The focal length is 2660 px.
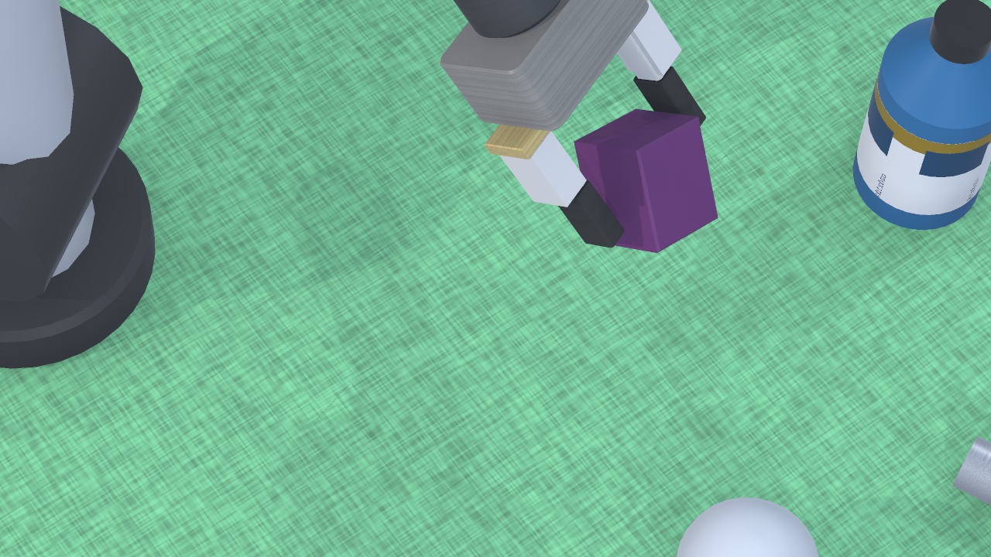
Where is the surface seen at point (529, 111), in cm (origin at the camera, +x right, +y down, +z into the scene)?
(1.3, -6.3, 100.4)

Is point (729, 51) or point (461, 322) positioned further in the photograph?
point (729, 51)

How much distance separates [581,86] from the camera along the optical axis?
1010 millimetres

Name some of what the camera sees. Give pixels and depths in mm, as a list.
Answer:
- bottle [929,120]: 1276 mm

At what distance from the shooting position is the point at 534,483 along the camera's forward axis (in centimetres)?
128.0

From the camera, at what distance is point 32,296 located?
4.063ft

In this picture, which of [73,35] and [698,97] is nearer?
[73,35]

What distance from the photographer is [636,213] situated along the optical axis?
1.058 m

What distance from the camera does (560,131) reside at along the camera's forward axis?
54.35 inches

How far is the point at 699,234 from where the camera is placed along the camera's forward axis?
1.353 meters

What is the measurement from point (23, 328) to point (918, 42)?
1.478 ft

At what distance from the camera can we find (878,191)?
1346 millimetres

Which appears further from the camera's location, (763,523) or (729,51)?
(729,51)

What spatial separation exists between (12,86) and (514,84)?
26.1 centimetres

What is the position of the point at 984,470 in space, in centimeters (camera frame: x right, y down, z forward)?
(23.2, 9.1, 126.4)

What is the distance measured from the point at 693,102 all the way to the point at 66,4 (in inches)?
18.16

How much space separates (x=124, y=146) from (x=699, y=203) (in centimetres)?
40.6

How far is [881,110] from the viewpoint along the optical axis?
130.2 centimetres
